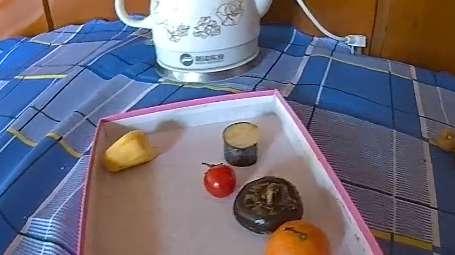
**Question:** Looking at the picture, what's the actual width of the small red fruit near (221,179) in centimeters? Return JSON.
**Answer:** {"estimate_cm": 2.5}

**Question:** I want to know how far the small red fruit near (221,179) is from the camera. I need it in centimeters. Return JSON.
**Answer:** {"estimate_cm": 25.3}

